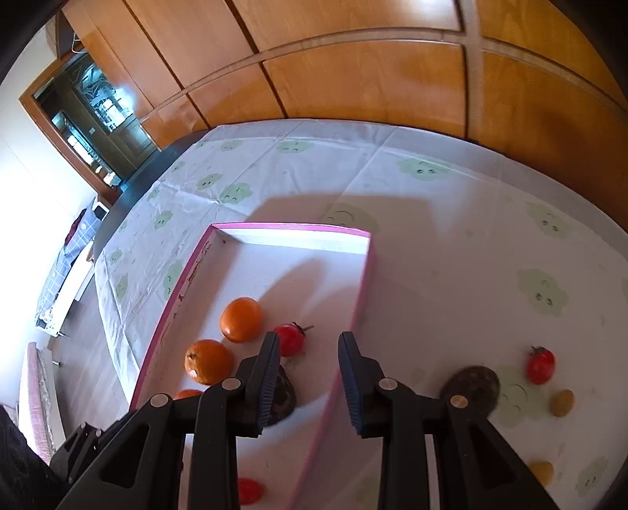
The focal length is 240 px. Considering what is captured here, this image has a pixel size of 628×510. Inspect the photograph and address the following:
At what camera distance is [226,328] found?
18.3cm

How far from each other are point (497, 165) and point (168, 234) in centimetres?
49.7

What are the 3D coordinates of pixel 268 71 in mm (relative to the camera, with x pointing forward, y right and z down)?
(346, -80, -398)

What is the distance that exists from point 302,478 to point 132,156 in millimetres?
4634

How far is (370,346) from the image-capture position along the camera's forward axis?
0.17 m

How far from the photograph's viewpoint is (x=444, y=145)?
0.25m

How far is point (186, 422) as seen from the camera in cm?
6.1

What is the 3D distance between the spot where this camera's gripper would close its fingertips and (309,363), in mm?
58

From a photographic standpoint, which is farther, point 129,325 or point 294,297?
point 129,325

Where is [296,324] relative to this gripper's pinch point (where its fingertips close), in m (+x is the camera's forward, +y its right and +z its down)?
(0.064, -0.012, 0.005)

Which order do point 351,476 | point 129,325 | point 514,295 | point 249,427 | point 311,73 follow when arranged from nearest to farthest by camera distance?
point 249,427
point 351,476
point 514,295
point 129,325
point 311,73

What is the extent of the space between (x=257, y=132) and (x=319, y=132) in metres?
0.16

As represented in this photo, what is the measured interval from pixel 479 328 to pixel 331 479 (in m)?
0.16

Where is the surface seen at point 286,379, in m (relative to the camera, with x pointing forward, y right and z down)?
(0.161, -0.016, 0.076)

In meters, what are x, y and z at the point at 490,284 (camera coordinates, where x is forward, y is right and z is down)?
(0.162, 0.153, 0.009)

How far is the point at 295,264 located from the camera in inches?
8.91

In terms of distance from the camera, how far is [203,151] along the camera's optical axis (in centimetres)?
49.6

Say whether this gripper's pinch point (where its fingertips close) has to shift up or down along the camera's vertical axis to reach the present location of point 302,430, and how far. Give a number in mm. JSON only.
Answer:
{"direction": "down", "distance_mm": 80}

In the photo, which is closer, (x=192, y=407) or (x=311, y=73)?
(x=192, y=407)

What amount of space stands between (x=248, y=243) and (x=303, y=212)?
0.231 feet

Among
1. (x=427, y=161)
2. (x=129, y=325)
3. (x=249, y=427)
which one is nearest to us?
(x=249, y=427)

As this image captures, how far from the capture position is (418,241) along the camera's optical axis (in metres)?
0.20

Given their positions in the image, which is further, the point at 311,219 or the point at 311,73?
the point at 311,73

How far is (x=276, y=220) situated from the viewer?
0.882 feet

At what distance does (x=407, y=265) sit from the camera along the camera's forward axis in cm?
19.5

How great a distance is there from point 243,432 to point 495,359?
18.0cm

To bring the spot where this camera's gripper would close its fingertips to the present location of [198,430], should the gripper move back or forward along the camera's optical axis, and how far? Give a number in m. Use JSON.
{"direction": "back", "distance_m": 0.078}
